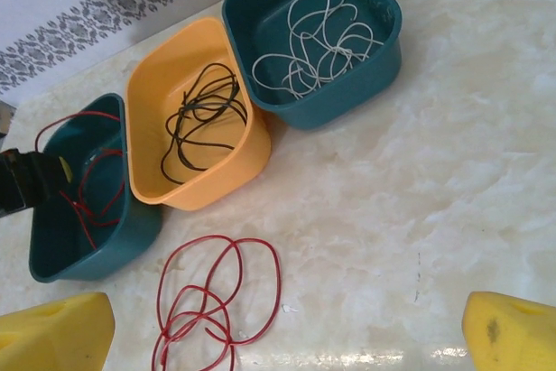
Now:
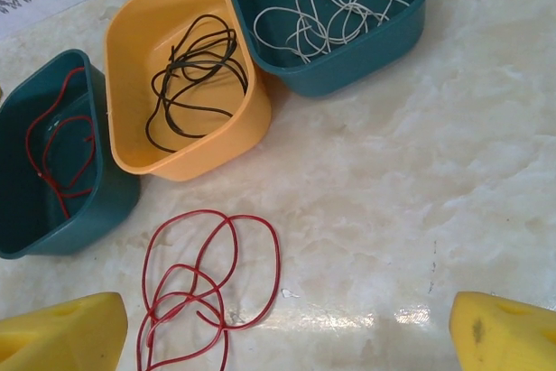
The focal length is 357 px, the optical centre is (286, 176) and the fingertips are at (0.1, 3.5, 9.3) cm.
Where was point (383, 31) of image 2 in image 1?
[363, 67]
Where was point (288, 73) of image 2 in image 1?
[282, 109]
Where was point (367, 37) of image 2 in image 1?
[350, 73]
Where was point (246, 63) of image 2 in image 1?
[245, 102]
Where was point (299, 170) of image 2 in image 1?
[296, 195]
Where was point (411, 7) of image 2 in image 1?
[385, 46]
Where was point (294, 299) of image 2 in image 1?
[293, 313]
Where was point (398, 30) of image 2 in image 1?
[377, 66]
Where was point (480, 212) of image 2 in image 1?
[458, 224]
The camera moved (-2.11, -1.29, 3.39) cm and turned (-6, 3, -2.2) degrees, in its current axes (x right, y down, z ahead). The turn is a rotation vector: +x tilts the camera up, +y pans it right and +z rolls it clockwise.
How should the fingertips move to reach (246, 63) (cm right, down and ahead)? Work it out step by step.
In image 1: (245, 102)
Lens distortion: small
Corrected for the turn = (245, 102) rotated by (6, -3, 2.2) degrees = (228, 59)
Shift in x = 228 - 246 = -18 px
Pixels from centre = 228 - 286 = -58 px
Depth = (focal length × move right - pixels from centre × move ahead) / shift = (357 × (-2.11) - (-58) × 3.39) / (-18) = (-753.27 - (-196.62)) / (-18) = -556.65 / (-18) = 30.9 cm
Right of the camera = (x - centre x) × depth / focal length = (246 - 286) × 30.9 / 357 = -3.5 cm
Down from the camera = (y - centre y) × depth / focal length = (63 - 176) × 30.9 / 357 = -9.8 cm
From the fingertips = (right, down, depth) - fingertips = (-3.5, -9.8, 30.9) - (0.1, 3.5, 9.3) = (-3.6, -13.3, 21.6) cm
Would closing now pinch that exact spot? no
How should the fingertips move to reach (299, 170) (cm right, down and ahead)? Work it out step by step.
In image 1: (296, 195)
Lens distortion: small
Corrected for the turn = (296, 195) rotated by (6, -3, 2.2) degrees = (277, 158)
Shift in x = 277 - 299 = -22 px
Pixels from centre = 277 - 286 = -9 px
Depth = (focal length × move right - pixels from centre × move ahead) / shift = (357 × (-2.11) - (-9) × 3.39) / (-22) = (-753.27 - (-30.51)) / (-22) = -722.76 / (-22) = 32.9 cm
Right of the camera = (x - centre x) × depth / focal length = (299 - 286) × 32.9 / 357 = 1.2 cm
Down from the camera = (y - centre y) × depth / focal length = (170 - 176) × 32.9 / 357 = -0.6 cm
From the fingertips = (right, down, depth) - fingertips = (1.2, -0.6, 32.9) - (0.1, 3.5, 9.3) = (1.1, -4.1, 23.6) cm
Would closing now pinch that exact spot? no
